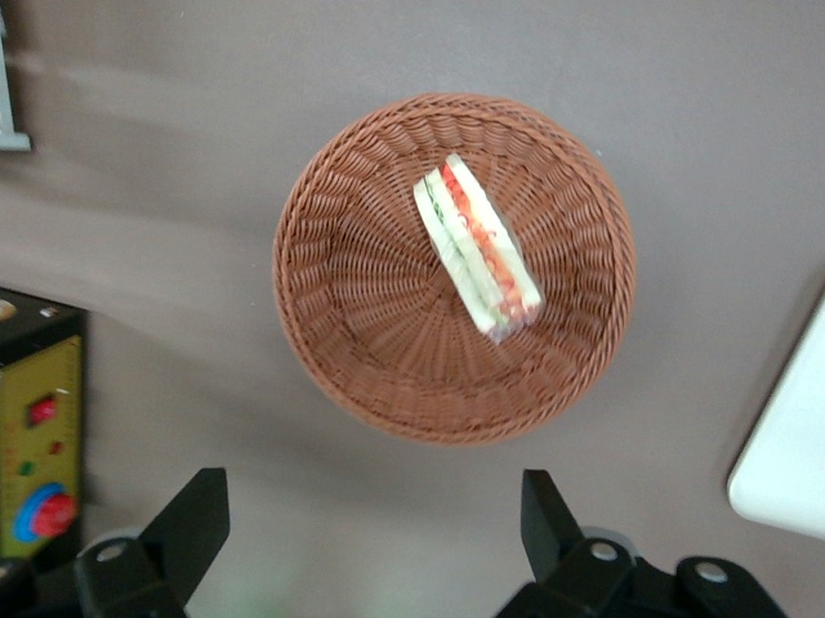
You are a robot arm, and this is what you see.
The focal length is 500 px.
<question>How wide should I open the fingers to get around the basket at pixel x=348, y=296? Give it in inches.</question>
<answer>roughly 11.4 inches</answer>
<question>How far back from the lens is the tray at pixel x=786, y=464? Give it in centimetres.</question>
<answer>roughly 48.0 centimetres</answer>
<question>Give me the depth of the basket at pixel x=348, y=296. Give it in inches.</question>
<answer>roughly 18.3 inches</answer>
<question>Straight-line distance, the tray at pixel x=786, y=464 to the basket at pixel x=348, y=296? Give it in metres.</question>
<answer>roughly 0.451 metres</answer>
